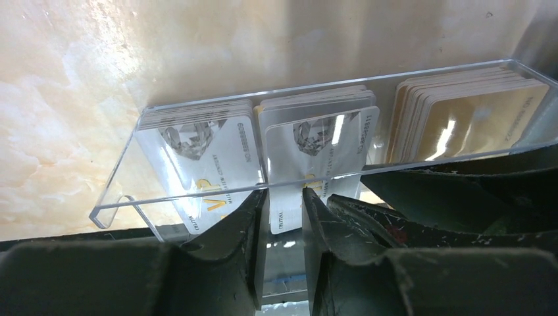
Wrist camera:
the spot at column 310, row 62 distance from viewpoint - 13.3 centimeters.
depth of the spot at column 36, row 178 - 16.3 centimeters.
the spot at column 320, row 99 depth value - 13.4 centimeters.
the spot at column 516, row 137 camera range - 14.5 centimeters.
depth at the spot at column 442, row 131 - 13.6 centimeters.
